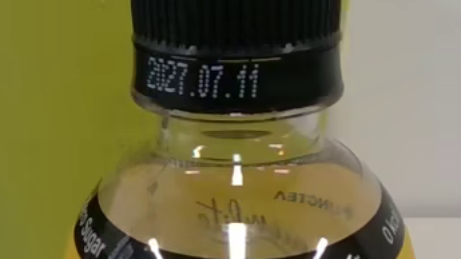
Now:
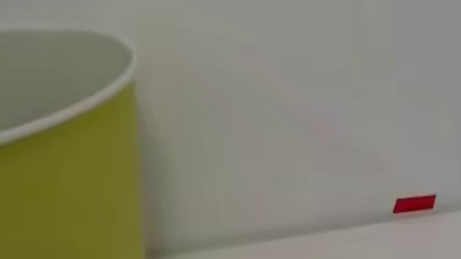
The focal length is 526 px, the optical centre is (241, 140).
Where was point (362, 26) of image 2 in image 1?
out of view
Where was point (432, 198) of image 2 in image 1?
out of view
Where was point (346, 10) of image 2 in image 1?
out of view
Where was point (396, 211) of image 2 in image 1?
out of view
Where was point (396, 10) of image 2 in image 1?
out of view
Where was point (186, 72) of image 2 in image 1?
out of view
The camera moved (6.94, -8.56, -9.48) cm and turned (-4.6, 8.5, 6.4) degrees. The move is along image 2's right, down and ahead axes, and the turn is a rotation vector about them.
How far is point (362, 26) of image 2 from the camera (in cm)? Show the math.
Same point in image 1: out of view, so can't triangulate
Estimated depth ≈ 43.1 cm
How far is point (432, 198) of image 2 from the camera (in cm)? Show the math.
Same point in image 1: out of view, so can't triangulate
Estimated depth ≈ 53.7 cm
